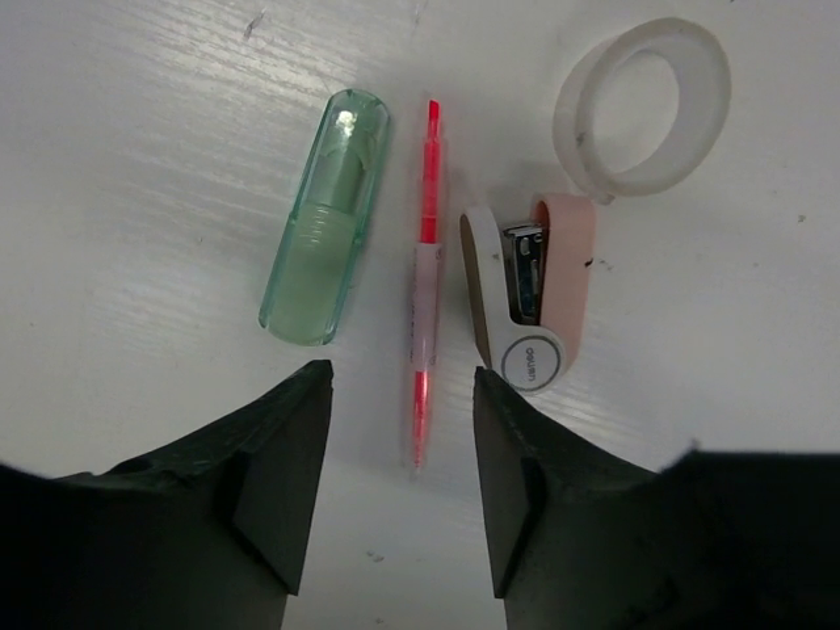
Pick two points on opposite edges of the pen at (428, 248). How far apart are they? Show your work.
True size: about 14.3 cm
Edges: (417, 470), (436, 102)
Size in the image = sqrt((436 - 417)^2 + (470 - 102)^2) = 368 px
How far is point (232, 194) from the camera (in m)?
0.172
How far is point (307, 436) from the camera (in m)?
0.120
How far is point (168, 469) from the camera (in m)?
0.072
